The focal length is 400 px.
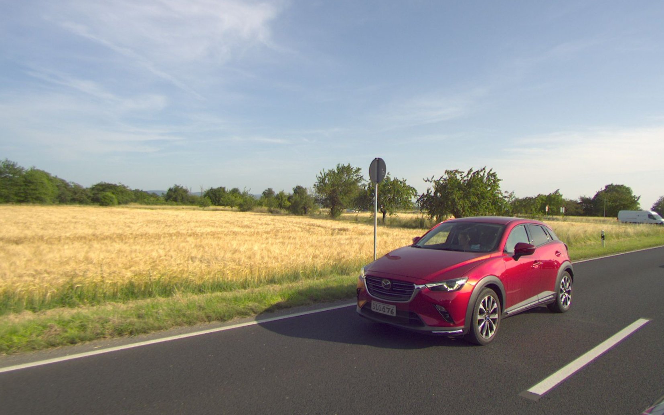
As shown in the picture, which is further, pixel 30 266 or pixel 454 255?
pixel 30 266

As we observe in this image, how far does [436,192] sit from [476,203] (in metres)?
4.40

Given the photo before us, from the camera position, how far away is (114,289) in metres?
8.30

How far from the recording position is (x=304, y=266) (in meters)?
11.5

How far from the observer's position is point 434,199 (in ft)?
117

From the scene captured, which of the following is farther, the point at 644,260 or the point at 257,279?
the point at 644,260

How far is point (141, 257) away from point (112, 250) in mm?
2033

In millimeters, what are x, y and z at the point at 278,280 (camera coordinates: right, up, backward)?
(-1390, -1816, -10310)

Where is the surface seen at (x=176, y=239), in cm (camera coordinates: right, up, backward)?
(-620, -122, -1593)

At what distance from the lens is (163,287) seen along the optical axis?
8543mm

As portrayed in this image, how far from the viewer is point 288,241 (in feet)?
51.0

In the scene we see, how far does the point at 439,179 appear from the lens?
3681 centimetres

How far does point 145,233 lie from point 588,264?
1755cm

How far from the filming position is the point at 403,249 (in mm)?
5938

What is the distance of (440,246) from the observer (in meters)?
5.88

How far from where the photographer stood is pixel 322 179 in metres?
49.5

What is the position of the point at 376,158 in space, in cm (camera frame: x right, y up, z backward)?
(107, 112, -953)

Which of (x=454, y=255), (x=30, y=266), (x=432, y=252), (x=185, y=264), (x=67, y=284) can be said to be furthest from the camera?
(x=185, y=264)

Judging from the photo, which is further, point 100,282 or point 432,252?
point 100,282

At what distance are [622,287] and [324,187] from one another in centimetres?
3988

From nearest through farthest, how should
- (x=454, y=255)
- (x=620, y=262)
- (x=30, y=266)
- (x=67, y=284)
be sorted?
(x=454, y=255), (x=67, y=284), (x=30, y=266), (x=620, y=262)

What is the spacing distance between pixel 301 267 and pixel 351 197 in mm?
38343

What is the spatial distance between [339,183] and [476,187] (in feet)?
64.8
